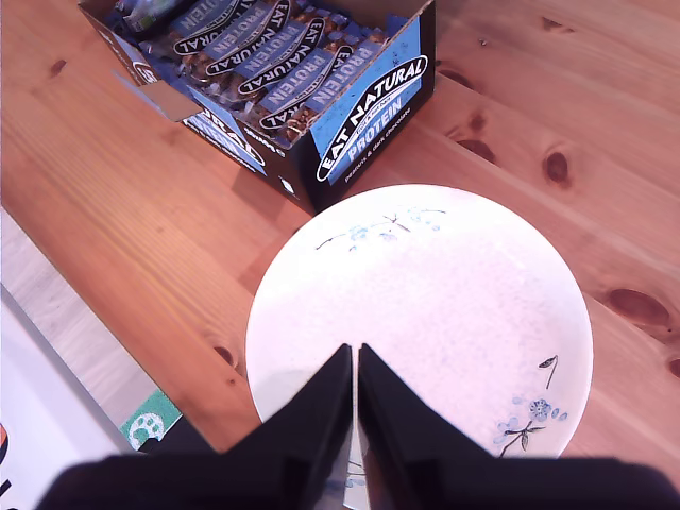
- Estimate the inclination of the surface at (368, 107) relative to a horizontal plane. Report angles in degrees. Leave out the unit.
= 88
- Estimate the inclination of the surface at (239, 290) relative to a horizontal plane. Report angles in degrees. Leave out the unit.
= 0
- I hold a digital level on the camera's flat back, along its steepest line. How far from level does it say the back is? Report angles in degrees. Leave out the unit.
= 27
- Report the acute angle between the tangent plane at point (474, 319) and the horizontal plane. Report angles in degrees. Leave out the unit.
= 1
